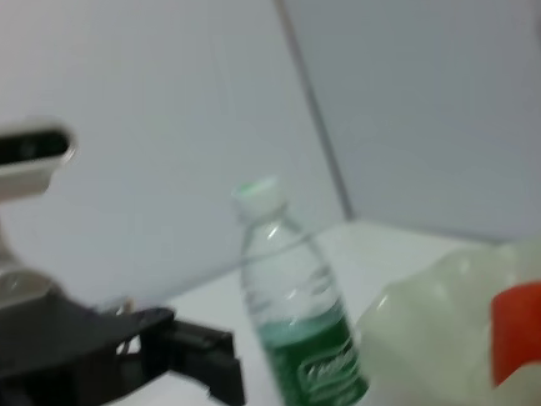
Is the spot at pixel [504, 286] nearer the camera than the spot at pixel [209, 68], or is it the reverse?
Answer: The spot at pixel [504, 286] is closer to the camera.
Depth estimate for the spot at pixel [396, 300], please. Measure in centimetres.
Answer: The spot at pixel [396, 300] sits about 55.1 centimetres away.
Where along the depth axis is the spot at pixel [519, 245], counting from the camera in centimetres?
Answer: The depth is 58.0 centimetres.
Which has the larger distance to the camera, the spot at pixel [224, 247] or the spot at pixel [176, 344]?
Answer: The spot at pixel [224, 247] lies farther out.
